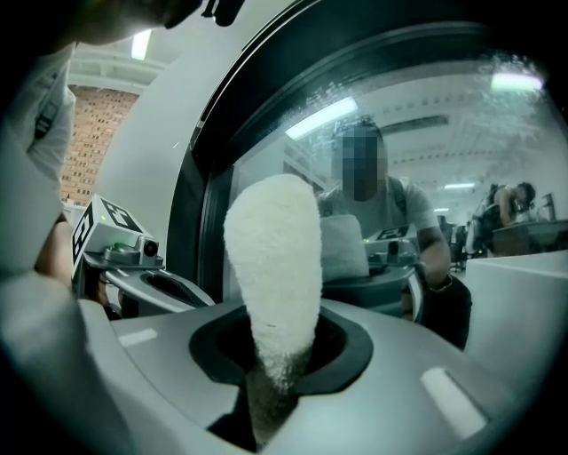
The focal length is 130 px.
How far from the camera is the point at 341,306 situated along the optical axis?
0.074 metres

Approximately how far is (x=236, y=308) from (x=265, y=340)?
0.027 m

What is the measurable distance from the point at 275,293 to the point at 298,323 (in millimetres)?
23

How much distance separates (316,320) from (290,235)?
0.057m

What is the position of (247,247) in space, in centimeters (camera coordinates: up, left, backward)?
(-1.1, 2.0, -6.8)

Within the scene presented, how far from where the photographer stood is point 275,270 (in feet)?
0.219

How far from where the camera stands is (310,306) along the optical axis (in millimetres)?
70

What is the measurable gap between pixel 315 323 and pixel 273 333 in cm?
2.7

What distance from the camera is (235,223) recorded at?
7.0cm

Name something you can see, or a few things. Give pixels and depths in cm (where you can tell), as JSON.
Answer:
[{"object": "glass", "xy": [444, 159]}, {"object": "cloth", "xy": [272, 284], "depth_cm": 6.6}]

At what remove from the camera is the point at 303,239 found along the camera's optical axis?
71 mm

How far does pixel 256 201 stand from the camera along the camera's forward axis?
2.76 inches

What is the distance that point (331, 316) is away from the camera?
6.7 centimetres

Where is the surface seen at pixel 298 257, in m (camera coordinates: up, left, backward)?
(-0.016, -0.007, -0.069)

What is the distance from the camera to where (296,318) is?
6.6 centimetres
